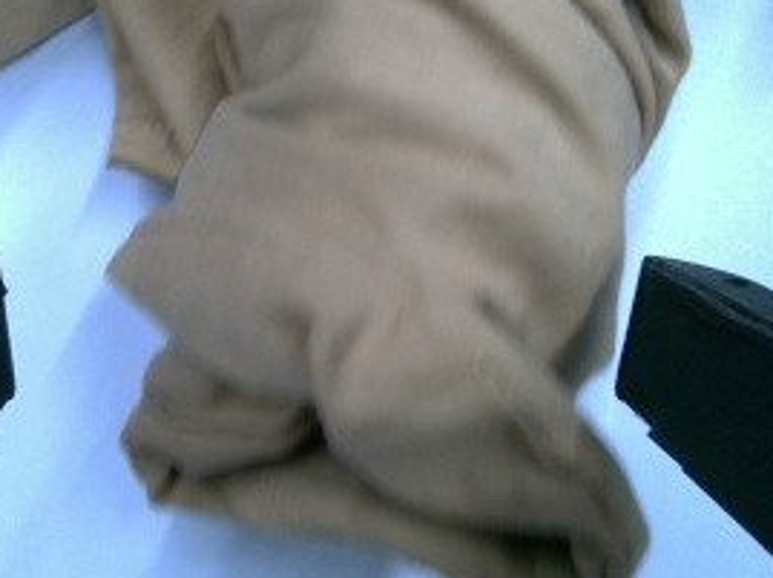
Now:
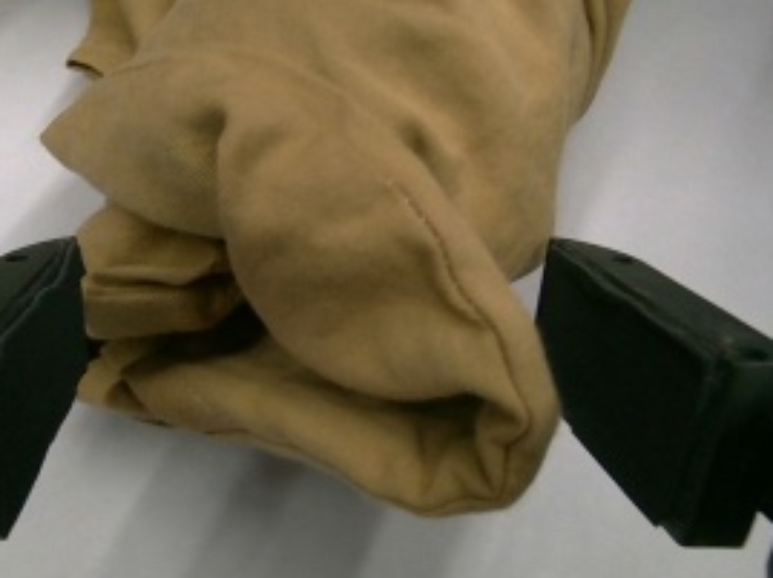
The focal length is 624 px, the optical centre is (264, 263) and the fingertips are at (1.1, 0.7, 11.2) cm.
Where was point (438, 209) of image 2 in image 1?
[519, 375]
